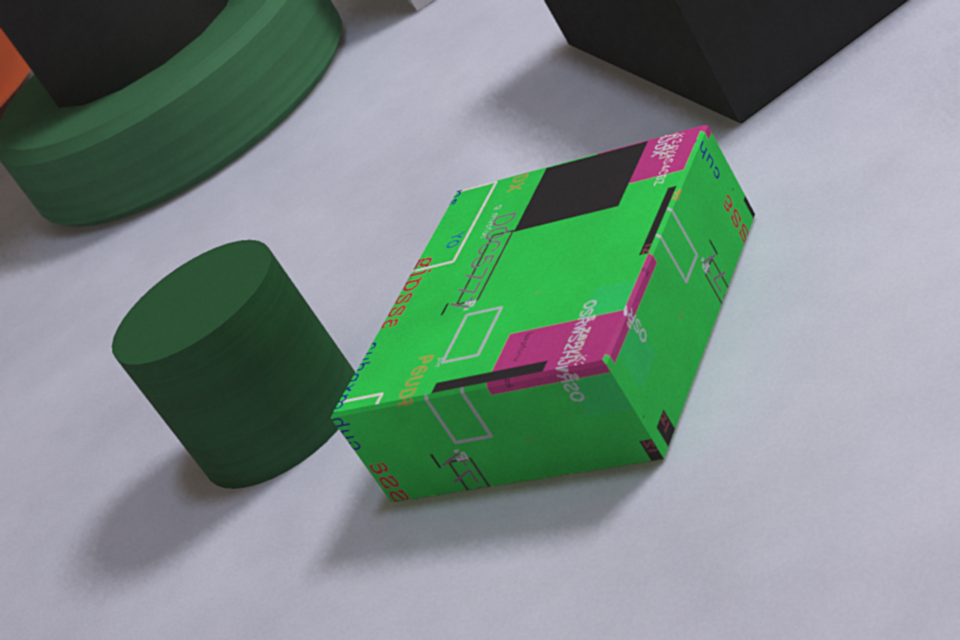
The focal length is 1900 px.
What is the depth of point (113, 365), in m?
0.573
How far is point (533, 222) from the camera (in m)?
0.444
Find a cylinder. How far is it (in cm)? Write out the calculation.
Pixel: (235, 364)
Endpoints: (164, 421), (312, 310)
Size in pixels = sqrt((312 - 164)**2 + (421 - 310)**2) = 185 px
Actual size ~ 4.6 cm
Depth = focal length * actual size / size in pixels = 1900 * 4.6 / 185 = 47.2 cm
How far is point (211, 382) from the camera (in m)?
0.456
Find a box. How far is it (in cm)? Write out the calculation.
Pixel: (551, 322)
Endpoints: (351, 380), (730, 279)
Size in pixels = sqrt((730 - 351)**2 + (380 - 279)**2) = 392 px
Actual size ~ 8.9 cm
Depth = focal length * actual size / size in pixels = 1900 * 8.9 / 392 = 43.1 cm
